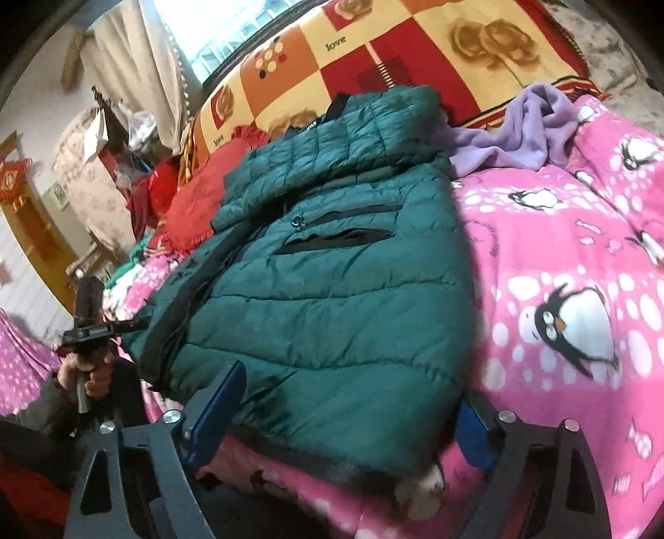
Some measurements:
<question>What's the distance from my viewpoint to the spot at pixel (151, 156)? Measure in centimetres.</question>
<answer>roughly 103.4 cm</answer>
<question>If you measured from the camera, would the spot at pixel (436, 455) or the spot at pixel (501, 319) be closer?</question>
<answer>the spot at pixel (436, 455)</answer>
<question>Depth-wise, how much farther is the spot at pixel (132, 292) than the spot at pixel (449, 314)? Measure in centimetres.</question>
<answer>roughly 50.5 cm</answer>
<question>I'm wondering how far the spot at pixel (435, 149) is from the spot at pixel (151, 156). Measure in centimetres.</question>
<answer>roughly 151.9 cm</answer>
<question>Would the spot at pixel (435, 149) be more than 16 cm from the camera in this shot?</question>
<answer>yes</answer>
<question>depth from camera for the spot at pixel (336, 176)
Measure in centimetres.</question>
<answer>roughly 31.7 cm</answer>
